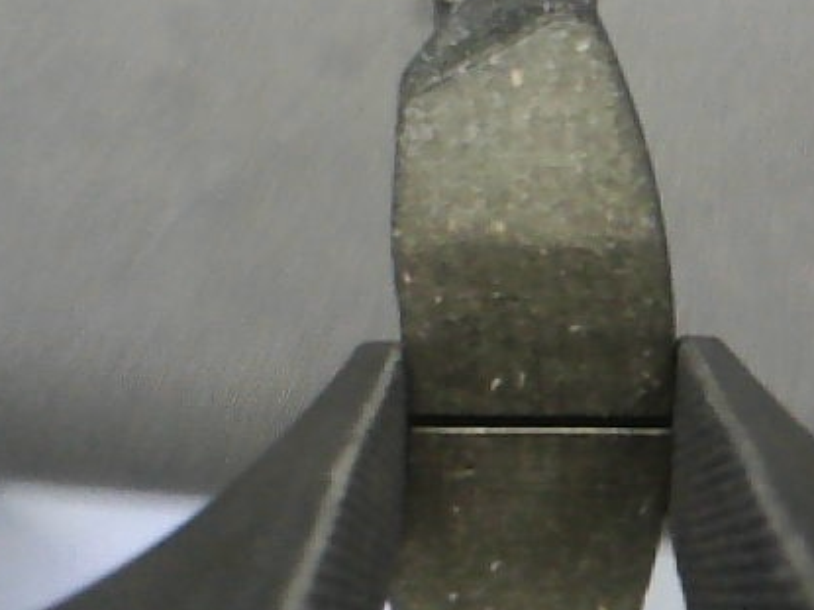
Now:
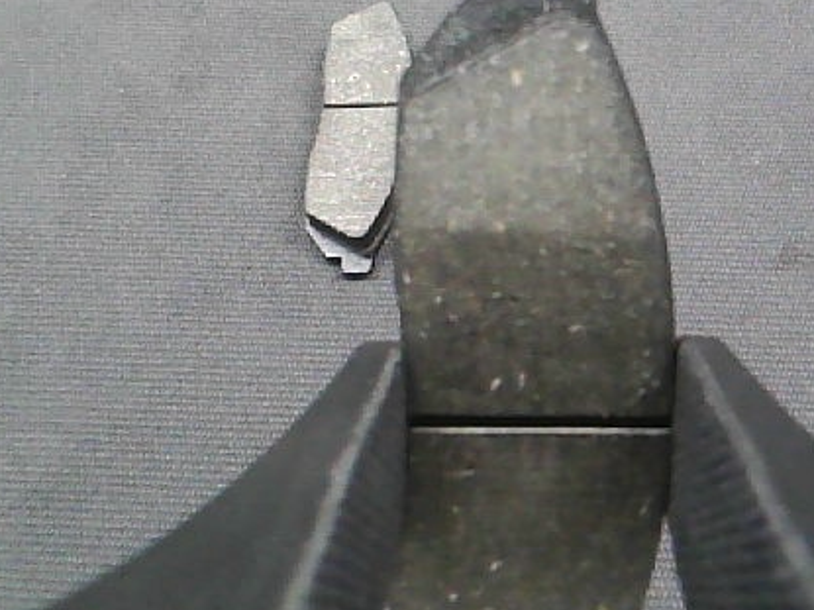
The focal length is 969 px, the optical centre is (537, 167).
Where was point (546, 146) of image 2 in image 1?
moved
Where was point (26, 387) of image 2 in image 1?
[204, 117]
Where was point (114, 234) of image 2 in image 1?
[271, 7]
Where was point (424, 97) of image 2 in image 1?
moved
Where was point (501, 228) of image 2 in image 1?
moved
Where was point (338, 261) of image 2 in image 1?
hidden
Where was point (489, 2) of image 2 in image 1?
on the gripper
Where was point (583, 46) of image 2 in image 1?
moved
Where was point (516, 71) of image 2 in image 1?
moved
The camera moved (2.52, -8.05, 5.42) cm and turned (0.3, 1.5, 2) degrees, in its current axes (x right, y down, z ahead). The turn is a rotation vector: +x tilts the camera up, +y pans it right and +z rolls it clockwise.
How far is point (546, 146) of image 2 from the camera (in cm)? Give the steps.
Same point in image 1: it moved, so can't triangulate
Depth by eye: about 11.5 cm
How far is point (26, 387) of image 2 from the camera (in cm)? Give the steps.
Same point in image 1: (204, 117)
Lens distortion: small
Without the rotation = (204, 117) rotated by (-0.3, -1.5, -2) degrees = (174, 134)
Disparity in y = 134 - 387 = -253 px
Pixels from centre = 134 - 167 = -33 px
Depth = (focal length * move down - pixels from centre * move ahead) / disparity = (969 * (-8.05) - (-33) * 5.42) / (-253) = (-7800.45 - (-178.86)) / (-253) = -7621.59 / (-253) = 30.1 cm
